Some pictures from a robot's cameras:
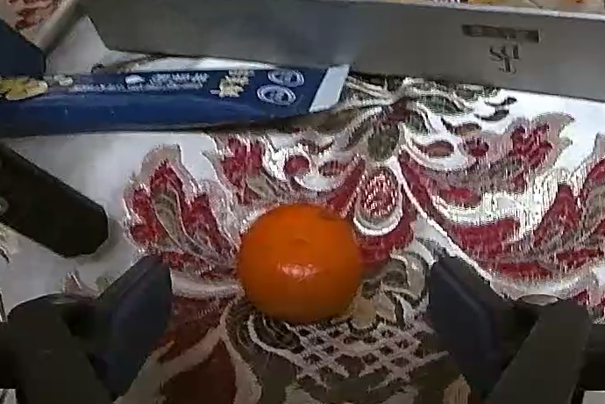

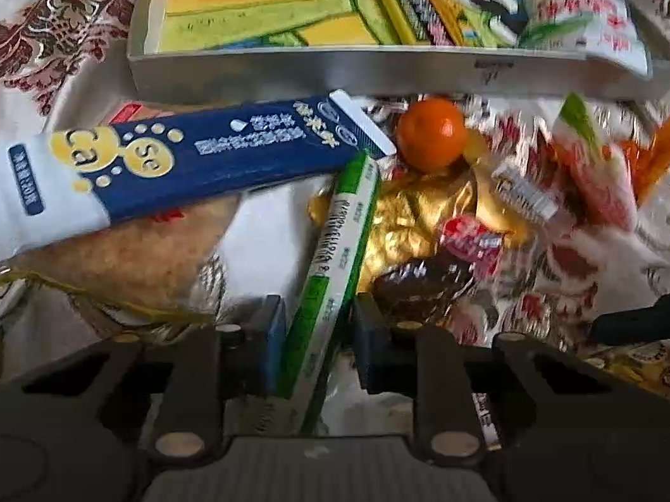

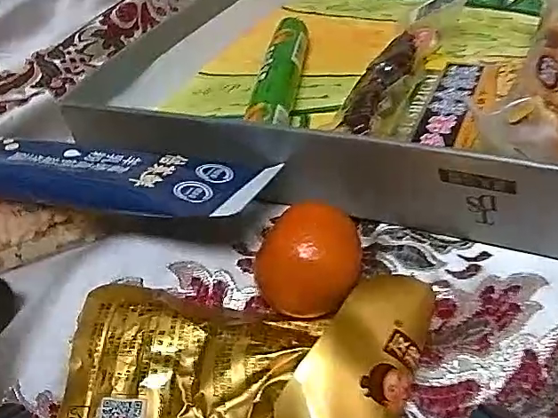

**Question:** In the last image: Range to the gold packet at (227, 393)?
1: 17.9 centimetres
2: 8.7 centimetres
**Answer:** 1

